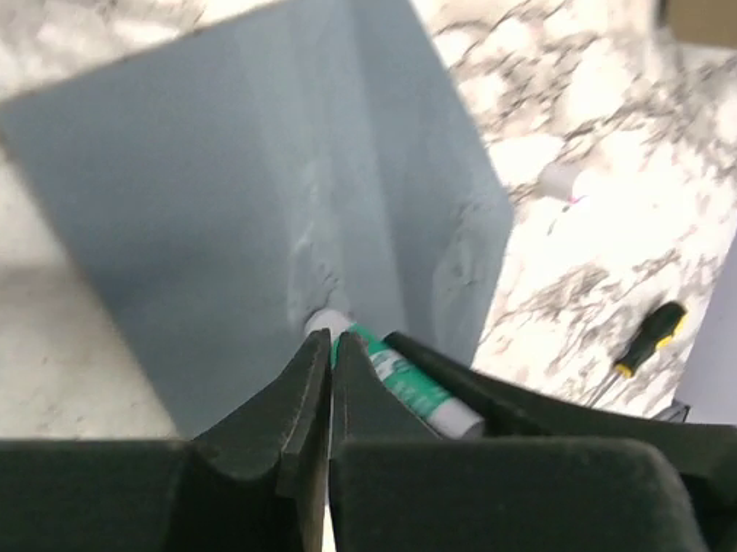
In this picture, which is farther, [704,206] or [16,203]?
[704,206]

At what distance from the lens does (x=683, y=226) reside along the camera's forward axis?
1.618ft

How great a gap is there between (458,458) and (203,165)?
158mm

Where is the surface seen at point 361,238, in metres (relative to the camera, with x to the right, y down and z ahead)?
(-0.003, -0.015, 0.231)

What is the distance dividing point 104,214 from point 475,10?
0.540ft

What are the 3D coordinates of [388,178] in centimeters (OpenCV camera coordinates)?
(0.8, -3.9, 23.0)

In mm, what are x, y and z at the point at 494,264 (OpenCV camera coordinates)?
(67, -6, 307)

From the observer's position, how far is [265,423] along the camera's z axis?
8.6 centimetres

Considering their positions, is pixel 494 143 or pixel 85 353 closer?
pixel 85 353

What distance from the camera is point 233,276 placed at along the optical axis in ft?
0.64

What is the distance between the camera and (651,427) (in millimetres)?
160

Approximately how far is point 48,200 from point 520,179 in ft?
0.73

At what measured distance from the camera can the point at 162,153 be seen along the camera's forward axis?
0.539 ft

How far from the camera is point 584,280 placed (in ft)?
1.29

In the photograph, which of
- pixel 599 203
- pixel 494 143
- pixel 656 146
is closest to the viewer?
pixel 494 143

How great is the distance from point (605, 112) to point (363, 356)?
10.75 inches

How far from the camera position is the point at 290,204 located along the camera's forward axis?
0.20 meters

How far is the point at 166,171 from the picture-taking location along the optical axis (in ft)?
0.55

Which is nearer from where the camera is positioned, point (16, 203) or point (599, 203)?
point (16, 203)

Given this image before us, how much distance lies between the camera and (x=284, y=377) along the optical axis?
0.11 metres

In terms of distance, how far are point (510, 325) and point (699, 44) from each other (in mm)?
191

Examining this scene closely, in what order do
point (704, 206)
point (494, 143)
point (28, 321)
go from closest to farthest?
point (28, 321)
point (494, 143)
point (704, 206)

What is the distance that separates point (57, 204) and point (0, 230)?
1.5 cm
